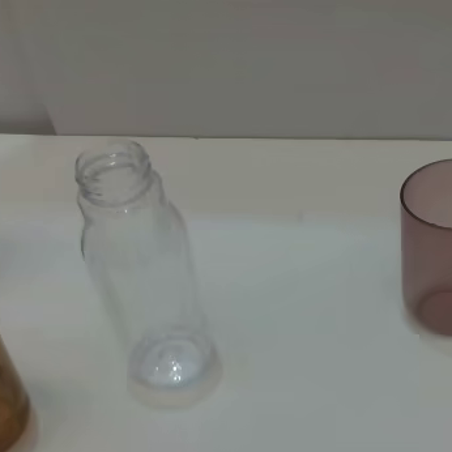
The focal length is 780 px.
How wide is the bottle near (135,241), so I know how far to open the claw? 5.6 cm
